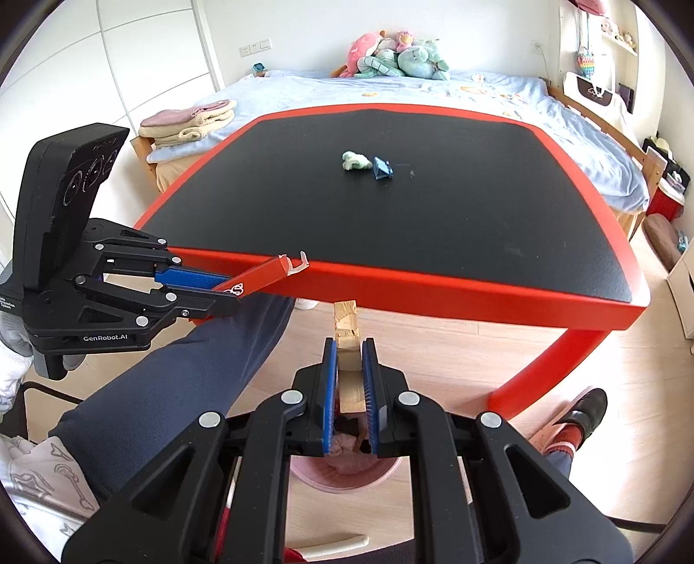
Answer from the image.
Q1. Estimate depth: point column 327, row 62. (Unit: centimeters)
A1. The camera is 130.4 centimeters from point column 327, row 62.

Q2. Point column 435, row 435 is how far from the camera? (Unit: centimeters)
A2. Depth: 6.0 centimeters.

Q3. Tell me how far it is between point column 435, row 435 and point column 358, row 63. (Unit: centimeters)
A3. Best guess: 161.0 centimeters.

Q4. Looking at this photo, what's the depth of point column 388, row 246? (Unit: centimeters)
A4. I'd say 22.5 centimeters.

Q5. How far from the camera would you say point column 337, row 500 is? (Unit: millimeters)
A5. Roughly 440 millimeters from the viewpoint.

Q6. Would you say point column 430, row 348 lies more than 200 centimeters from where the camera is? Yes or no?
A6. No

